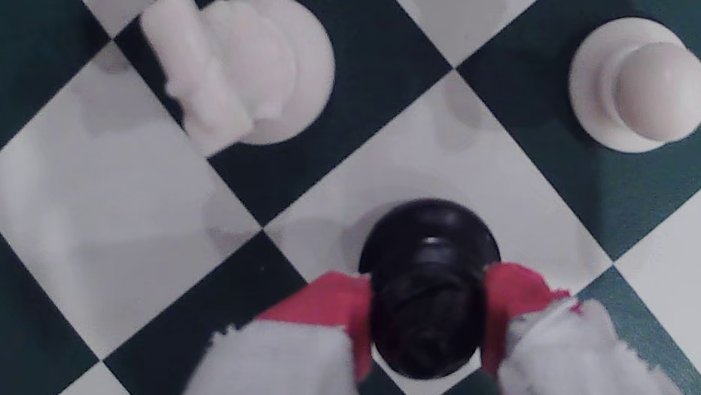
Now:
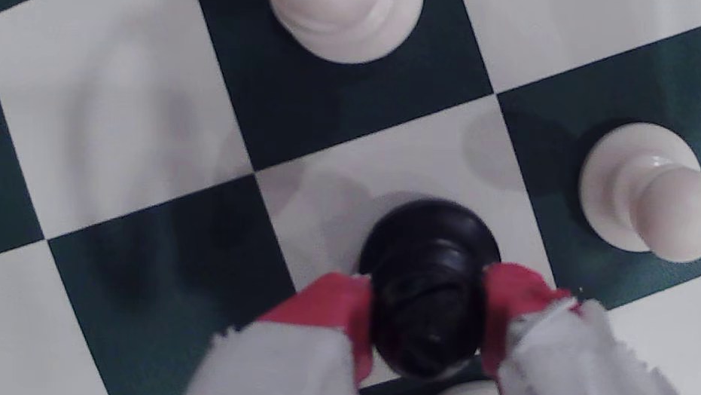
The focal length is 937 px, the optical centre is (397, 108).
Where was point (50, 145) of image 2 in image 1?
out of view
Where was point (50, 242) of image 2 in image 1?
out of view
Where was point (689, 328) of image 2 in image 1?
out of view
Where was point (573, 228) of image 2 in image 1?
out of view
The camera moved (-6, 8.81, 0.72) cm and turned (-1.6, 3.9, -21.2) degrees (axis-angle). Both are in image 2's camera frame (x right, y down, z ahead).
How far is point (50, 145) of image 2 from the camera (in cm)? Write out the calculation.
Same point in image 1: out of view, so can't triangulate
Depth by eye ≈ 13.9 cm
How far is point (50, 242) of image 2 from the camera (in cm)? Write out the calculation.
Same point in image 1: out of view, so can't triangulate
Depth by eye ≈ 14.0 cm
